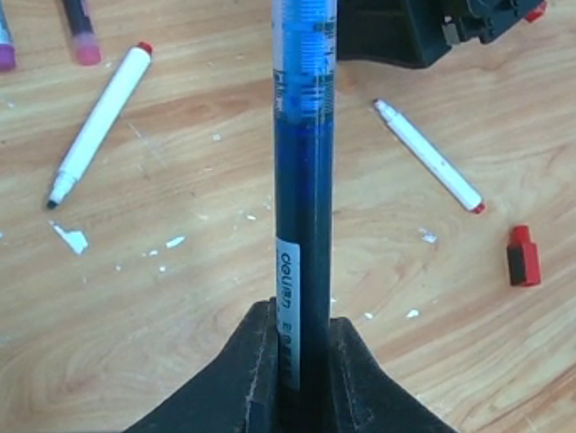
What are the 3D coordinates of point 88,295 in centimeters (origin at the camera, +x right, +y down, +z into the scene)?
(-7.9, 3.2, 26.2)

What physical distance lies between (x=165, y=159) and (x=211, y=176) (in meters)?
0.022

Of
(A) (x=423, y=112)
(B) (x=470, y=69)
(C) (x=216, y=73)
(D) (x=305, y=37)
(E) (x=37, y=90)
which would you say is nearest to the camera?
(D) (x=305, y=37)

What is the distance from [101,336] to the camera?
0.855ft

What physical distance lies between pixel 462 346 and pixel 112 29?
0.752 feet

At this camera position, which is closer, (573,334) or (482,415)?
(482,415)

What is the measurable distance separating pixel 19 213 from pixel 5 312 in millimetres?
39

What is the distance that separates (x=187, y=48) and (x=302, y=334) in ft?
0.744

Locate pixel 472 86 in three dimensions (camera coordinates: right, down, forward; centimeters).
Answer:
(10.9, -7.7, 38.9)

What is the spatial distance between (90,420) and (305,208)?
182 millimetres

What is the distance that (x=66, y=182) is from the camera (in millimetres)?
264

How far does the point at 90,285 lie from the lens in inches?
10.39

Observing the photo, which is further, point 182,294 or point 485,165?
point 485,165

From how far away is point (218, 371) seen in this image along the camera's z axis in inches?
4.13

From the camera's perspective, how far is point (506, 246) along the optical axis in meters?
0.368

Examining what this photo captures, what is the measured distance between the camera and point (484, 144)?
1.251 feet

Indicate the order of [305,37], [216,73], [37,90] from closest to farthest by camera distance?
[305,37]
[37,90]
[216,73]

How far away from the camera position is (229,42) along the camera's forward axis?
1.060 ft

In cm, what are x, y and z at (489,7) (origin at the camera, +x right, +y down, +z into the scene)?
(8.1, -8.3, 26.3)

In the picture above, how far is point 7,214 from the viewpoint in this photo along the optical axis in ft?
0.845

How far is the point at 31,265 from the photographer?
10.09 inches

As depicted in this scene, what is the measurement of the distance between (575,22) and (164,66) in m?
0.300

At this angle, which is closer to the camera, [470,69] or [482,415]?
[482,415]
